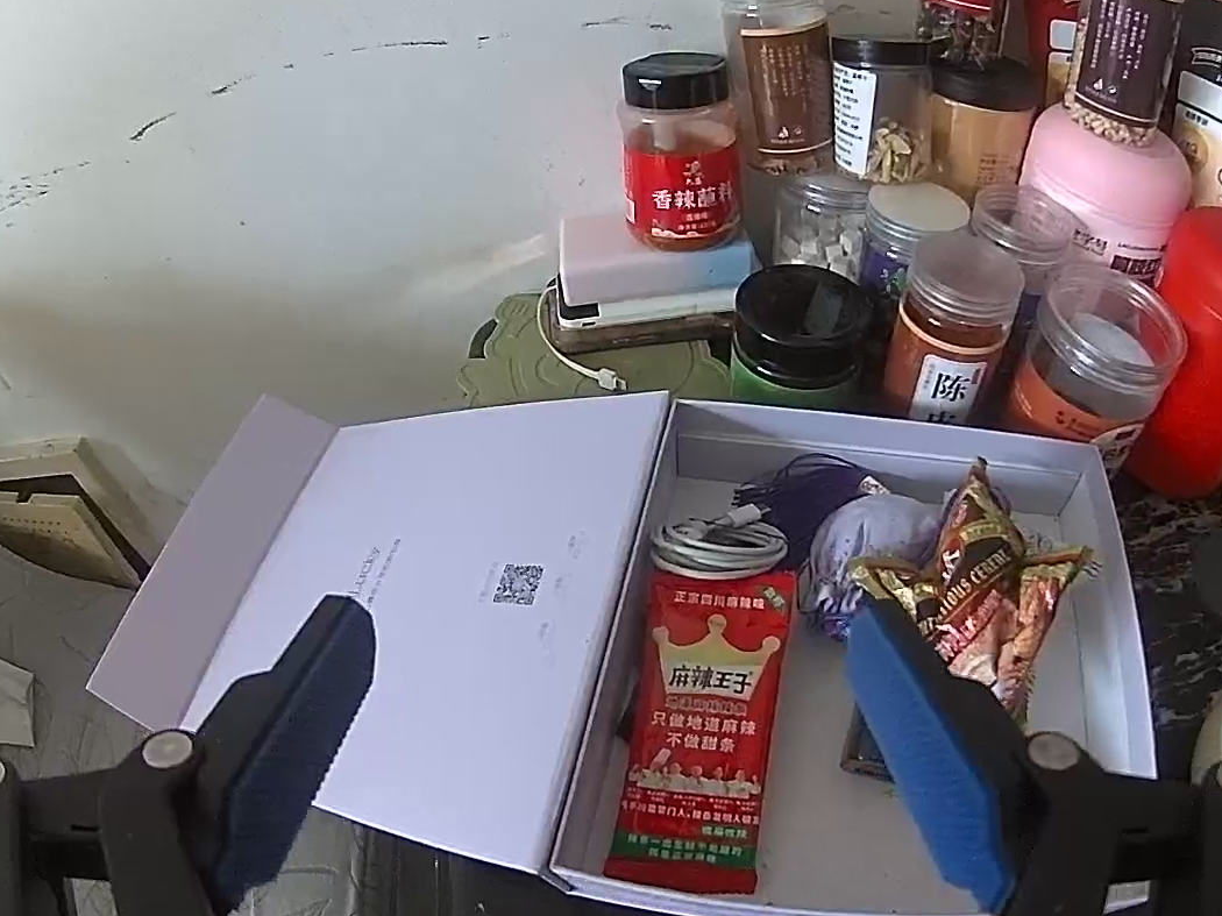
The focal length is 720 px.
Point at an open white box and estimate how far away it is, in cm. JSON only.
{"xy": [1120, 572], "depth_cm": 25.8}
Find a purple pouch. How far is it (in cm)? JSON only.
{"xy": [840, 554], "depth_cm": 30.0}
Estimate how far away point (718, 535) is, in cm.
34.5
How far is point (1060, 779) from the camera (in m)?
0.06
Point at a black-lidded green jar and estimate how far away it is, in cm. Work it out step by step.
Pixel: (800, 339)
Endpoints: (732, 328), (869, 344)
Span in pixels = √((869 − 732)² + (344 − 328)²) = 138 px
Actual span ≈ 7.2 cm
Depth = focal length × actual span / span in pixels = 720 × 7.2 / 138 = 37.6 cm
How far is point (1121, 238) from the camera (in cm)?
32.0
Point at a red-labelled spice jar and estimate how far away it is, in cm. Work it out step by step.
Pixel: (680, 164)
Endpoints: (622, 154), (737, 149)
Span in pixels = √((737 − 622)² + (154 − 149)²) = 115 px
Actual span ≈ 6.7 cm
Depth = focal length × actual span / span in pixels = 720 × 6.7 / 115 = 41.9 cm
